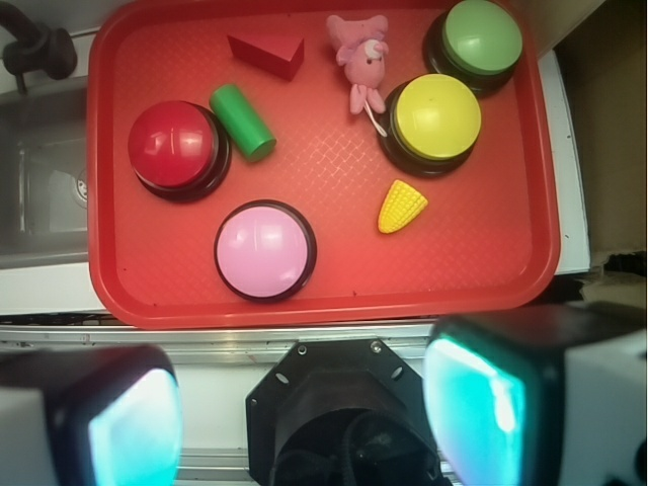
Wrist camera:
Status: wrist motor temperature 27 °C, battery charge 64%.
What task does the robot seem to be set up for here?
It seems to be set up to press buttons or pick up small toys and blocks on a tray.

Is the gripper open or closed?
Open, with fingers apart

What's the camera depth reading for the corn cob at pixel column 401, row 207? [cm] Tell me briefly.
Roughly 27.3 cm from the viewpoint.

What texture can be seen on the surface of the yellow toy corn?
It has a grid of small raised bumps that look like kernels.

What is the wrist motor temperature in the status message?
The wrist motor temperature is 27 °C.

